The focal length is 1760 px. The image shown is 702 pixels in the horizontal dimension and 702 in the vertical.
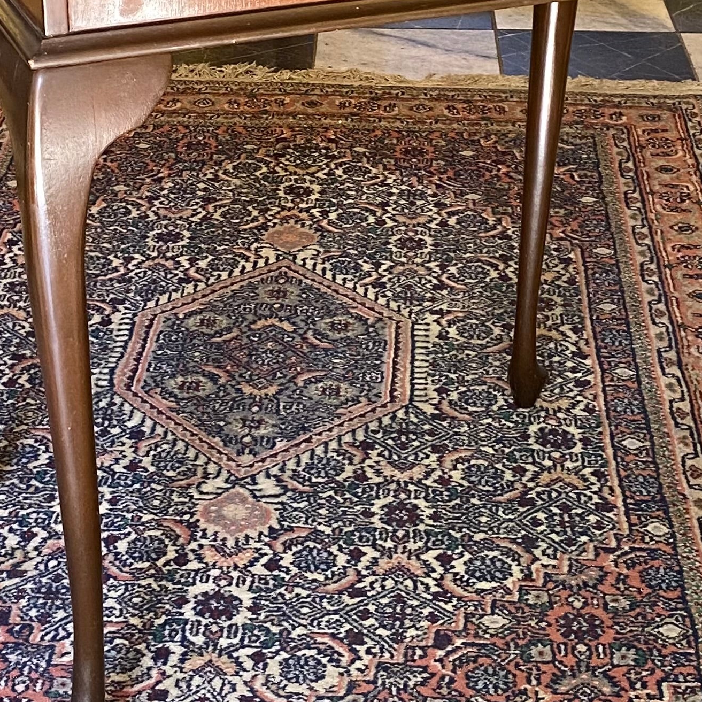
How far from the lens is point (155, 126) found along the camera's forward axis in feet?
10.2

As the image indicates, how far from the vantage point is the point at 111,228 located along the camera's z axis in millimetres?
2736

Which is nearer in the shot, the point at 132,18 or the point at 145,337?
the point at 132,18

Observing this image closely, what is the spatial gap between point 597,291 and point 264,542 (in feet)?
2.56

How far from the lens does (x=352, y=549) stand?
79.1 inches

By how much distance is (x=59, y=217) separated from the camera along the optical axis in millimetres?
1395

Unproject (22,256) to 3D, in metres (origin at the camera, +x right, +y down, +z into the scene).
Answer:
(-0.49, -0.14, 2.61)

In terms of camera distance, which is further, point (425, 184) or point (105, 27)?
point (425, 184)

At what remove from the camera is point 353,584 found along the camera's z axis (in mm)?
1952

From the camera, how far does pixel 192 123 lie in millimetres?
3108

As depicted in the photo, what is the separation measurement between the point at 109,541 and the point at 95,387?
1.11 ft

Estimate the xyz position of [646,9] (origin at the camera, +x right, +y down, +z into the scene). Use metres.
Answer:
(0.63, -0.72, 3.70)

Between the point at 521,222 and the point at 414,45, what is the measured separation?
1.29 m

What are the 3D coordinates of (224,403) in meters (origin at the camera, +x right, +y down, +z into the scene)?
(-0.16, 0.07, 2.29)

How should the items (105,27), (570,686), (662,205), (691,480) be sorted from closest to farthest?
1. (105,27)
2. (570,686)
3. (691,480)
4. (662,205)

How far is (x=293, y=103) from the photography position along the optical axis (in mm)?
3178

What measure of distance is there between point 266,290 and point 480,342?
0.34 m

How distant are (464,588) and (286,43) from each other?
182 cm

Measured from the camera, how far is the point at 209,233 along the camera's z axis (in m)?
2.73

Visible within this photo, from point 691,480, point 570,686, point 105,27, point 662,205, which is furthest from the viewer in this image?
point 662,205

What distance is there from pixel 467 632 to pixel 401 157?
1260mm

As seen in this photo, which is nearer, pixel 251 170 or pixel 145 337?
pixel 145 337

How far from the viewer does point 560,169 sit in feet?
9.66
